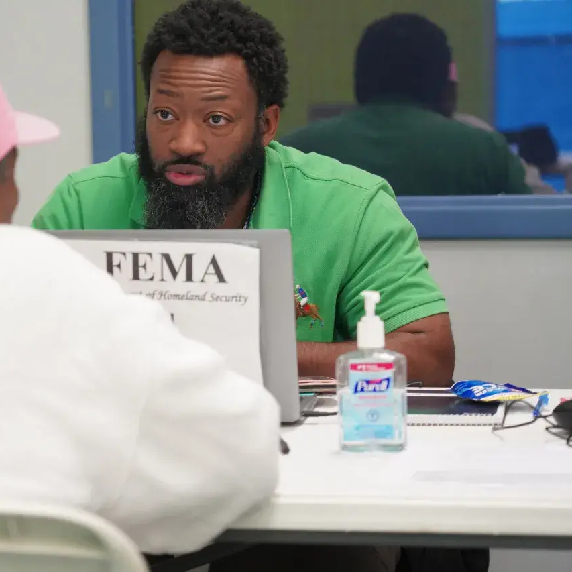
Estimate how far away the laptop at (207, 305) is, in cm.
465.1
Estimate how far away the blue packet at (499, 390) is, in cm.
481.4
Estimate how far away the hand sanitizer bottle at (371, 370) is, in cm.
457.5
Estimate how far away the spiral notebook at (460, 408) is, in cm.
476.6
